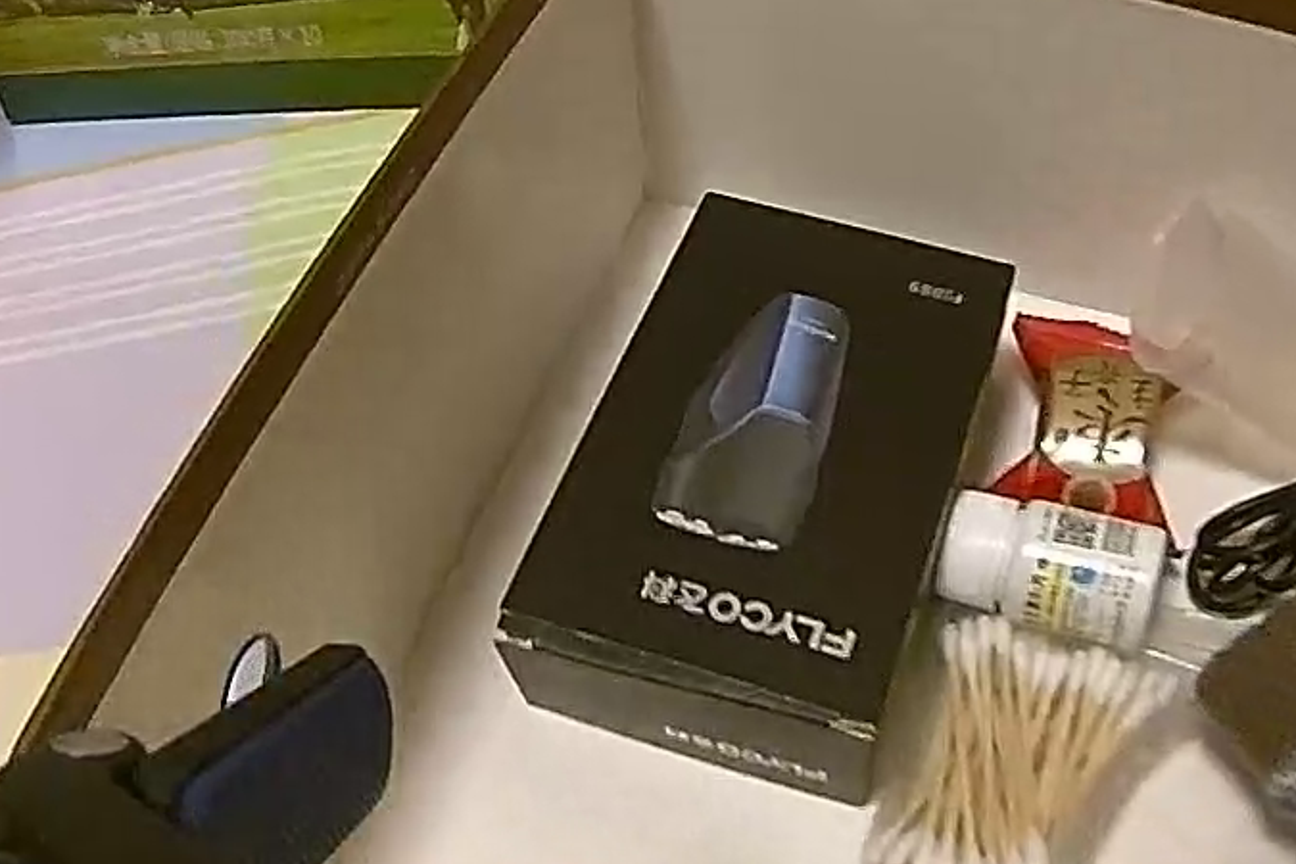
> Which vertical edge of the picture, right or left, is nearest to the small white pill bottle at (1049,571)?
right
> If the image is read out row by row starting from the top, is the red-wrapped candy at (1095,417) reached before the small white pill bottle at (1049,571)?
yes
